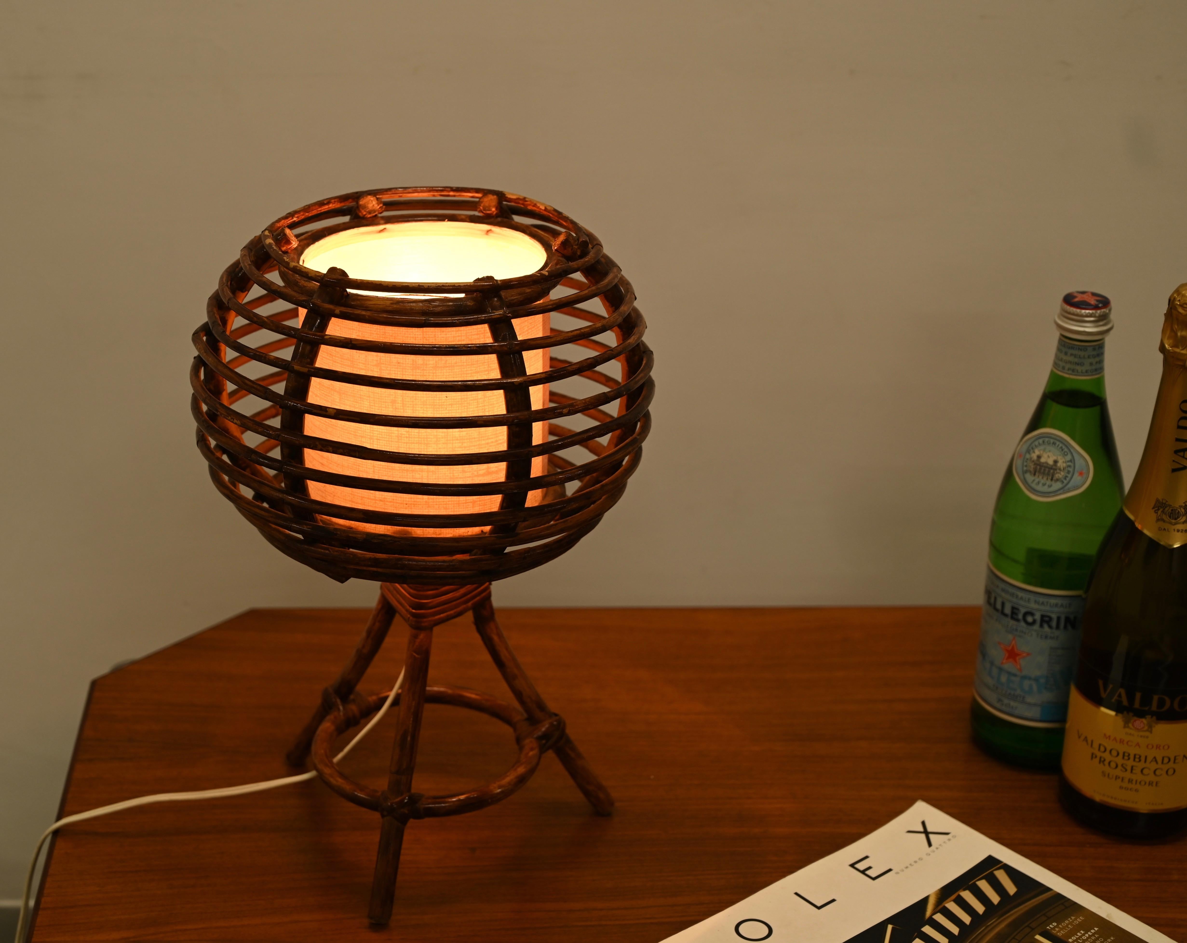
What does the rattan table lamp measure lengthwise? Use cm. In the real world, the longest dimension of the rattan table lamp is about 39.0 cm.
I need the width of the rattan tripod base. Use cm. The physical width of the rattan tripod base comes out to 17.8 cm.
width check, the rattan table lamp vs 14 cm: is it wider Yep.
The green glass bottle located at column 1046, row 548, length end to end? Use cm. Based on the photo, the length of the green glass bottle located at column 1046, row 548 is estimated at 30.3 cm.
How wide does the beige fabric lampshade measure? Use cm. Measured across, the beige fabric lampshade comes to 12.3 cm.
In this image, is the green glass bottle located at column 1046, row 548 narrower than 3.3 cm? Nope.
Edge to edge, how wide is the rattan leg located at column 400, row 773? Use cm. The estimated width of the rattan leg located at column 400, row 773 is 1.2 cm.
